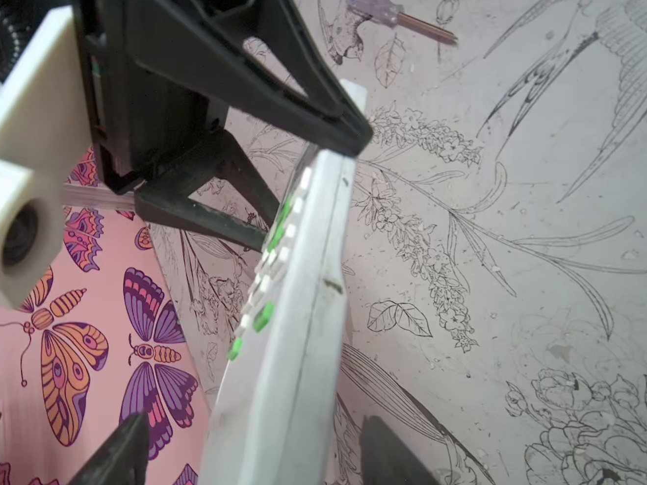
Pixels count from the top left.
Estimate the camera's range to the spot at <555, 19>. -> Approx. 0.297 m
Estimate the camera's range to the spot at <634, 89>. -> Approx. 0.272 m
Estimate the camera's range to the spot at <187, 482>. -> Approx. 0.495 m
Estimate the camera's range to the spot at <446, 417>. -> Approx. 0.333 m
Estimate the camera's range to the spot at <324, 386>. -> Approx. 0.072 m
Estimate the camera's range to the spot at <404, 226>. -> Approx. 0.360 m
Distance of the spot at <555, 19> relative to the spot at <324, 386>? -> Approx. 0.337 m
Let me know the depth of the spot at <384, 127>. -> Approx. 0.376 m
